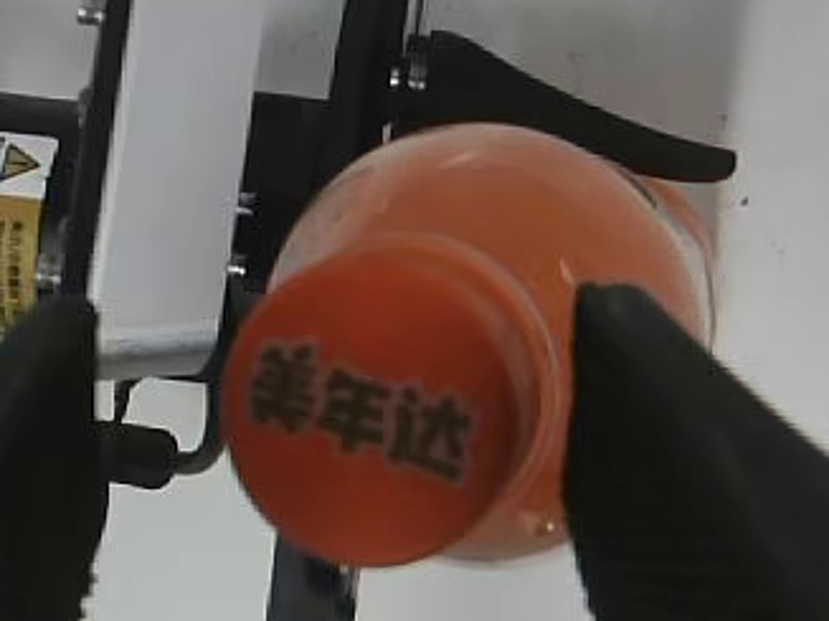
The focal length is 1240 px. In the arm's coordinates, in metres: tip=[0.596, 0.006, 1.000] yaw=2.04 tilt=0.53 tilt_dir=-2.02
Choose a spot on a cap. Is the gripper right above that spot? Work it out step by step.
Cap: at (363, 416)
Spot straight below the gripper: (338, 394)
Gap right in the picture ≈ 0.005 m
Gap up in the picture ≈ 0.000 m
Picture right, in the arm's axes = (cos(yaw), sin(yaw)) = (cos(2.04), sin(2.04)) = (-0.452, 0.892)
Picture up, in the arm's axes = (-sin(yaw), cos(yaw)) = (-0.892, -0.452)
Move = gap right · picture right + gap up · picture up = 0.005 · (-0.452, 0.892) + 0.000 · (-0.892, -0.452) = (-0.002, 0.004) m
Goal = tip + move = (0.596, 0.006) + (-0.002, 0.004) = (0.594, 0.010) m
Distance to move = √((-0.002)² + 0.004²) = 0.004 m
Lined up (within 0.02 m)? 0.004 < 0.02, so yes
